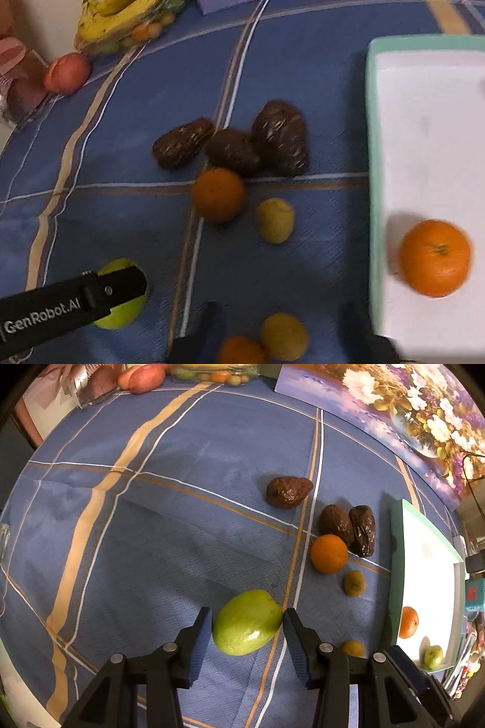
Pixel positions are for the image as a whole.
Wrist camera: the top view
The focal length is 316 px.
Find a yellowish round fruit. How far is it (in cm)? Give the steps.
Pixel: (284, 336)
Edges: (264, 347), (304, 327)
Span in the image = √((304 - 264)² + (347 - 327)²) = 45 px
Physical span ≈ 2.3 cm
Depth = focal length · physical span / span in the image = 316 · 2.3 / 45 = 16.2 cm
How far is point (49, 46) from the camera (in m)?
0.485
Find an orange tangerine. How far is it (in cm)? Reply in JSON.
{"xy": [436, 257], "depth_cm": 13.0}
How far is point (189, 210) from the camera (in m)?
0.230
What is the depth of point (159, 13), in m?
0.365
